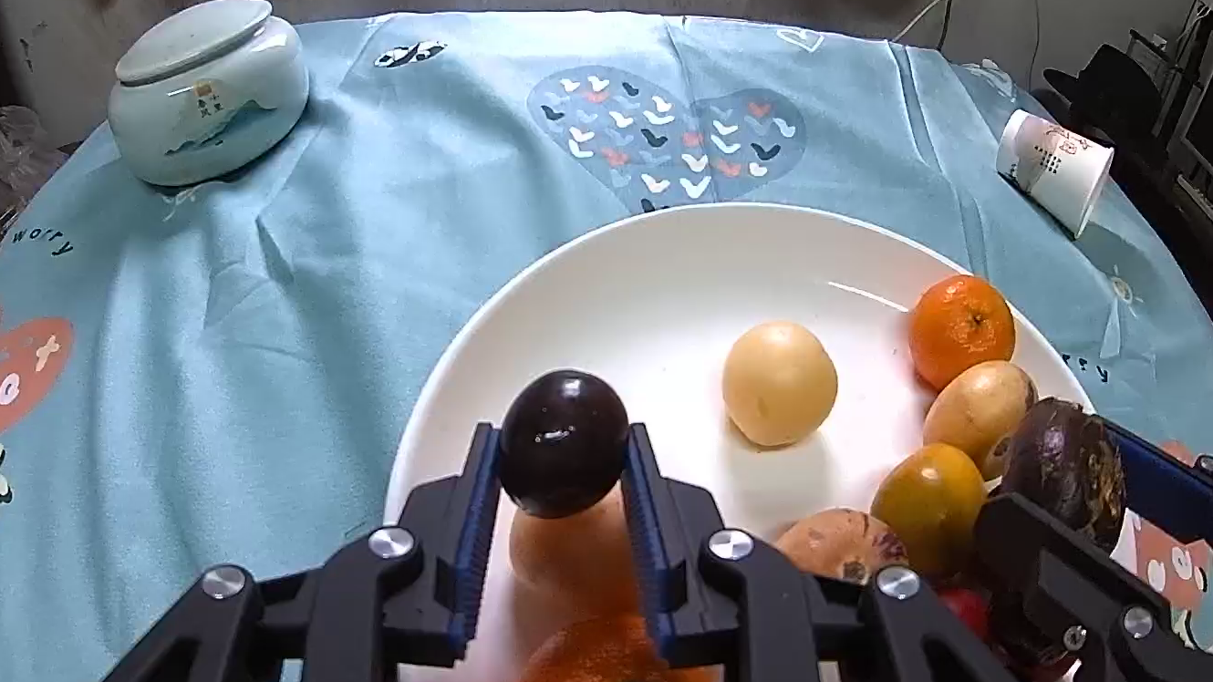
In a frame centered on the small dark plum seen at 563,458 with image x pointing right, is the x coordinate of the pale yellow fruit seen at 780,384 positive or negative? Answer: positive
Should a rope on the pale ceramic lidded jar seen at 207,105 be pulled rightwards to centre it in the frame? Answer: yes
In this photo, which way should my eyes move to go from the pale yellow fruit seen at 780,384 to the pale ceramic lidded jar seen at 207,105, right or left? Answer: left
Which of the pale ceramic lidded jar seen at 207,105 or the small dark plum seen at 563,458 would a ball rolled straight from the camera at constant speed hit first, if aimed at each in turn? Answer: the small dark plum
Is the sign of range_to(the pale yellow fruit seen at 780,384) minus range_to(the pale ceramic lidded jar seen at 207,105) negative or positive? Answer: negative
